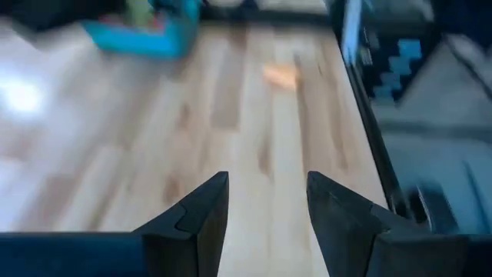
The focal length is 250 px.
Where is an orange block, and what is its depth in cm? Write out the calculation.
Location: (280, 74)
Edges: (263, 72), (298, 79)
Apparent size = √((298 − 263)² + (79 − 72)²) = 36 px
Physical size ≈ 6.6 cm
Depth = focal length × physical size ÷ apparent size = 250 × 6.6 ÷ 36 = 45.8 cm
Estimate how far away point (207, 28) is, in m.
0.573
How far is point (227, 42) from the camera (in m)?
0.533
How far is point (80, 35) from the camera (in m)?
0.528
